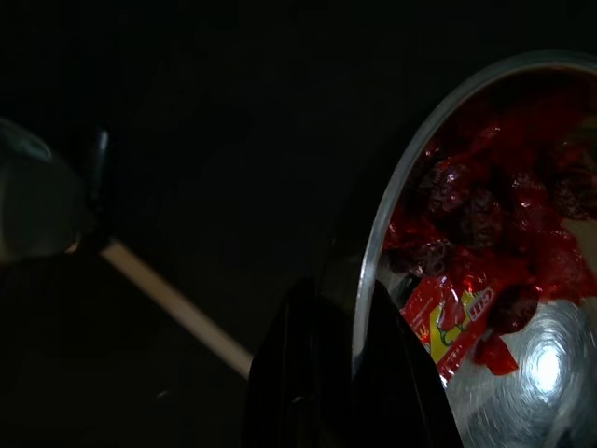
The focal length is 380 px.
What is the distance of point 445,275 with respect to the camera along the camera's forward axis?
0.145m

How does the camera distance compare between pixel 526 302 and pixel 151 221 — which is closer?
pixel 526 302

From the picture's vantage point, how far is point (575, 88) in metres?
0.125

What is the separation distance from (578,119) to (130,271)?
1.886ft

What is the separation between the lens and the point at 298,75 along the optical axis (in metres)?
0.567

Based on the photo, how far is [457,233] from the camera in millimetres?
155

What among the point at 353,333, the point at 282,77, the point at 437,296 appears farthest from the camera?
the point at 282,77

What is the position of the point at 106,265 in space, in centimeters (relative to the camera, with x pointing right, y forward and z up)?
(-28.7, 56.2, -6.8)

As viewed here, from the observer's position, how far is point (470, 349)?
15.8 cm

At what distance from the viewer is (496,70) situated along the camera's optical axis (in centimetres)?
10.3

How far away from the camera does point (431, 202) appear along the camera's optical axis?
14.4 centimetres

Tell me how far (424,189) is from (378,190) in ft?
0.192

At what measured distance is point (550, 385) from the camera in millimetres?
174

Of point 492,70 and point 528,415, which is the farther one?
point 528,415

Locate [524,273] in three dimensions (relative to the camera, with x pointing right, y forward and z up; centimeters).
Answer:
(9.6, 15.9, -2.3)

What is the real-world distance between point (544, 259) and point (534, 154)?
4.5cm

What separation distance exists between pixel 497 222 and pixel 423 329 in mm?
50

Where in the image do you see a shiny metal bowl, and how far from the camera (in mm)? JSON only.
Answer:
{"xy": [373, 243], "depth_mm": 81}
